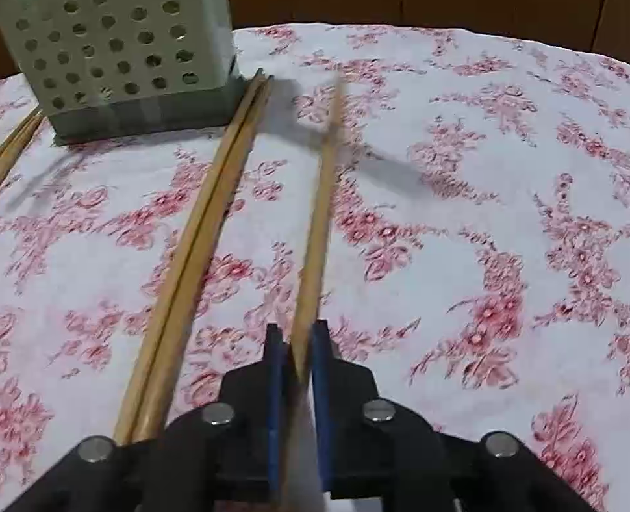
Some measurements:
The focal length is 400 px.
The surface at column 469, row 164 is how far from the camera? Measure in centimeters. 19.0 centimeters.
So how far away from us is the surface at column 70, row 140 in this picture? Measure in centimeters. 22.1 centimeters.
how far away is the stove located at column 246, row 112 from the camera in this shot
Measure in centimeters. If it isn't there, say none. none
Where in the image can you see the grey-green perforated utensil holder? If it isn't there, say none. column 117, row 28
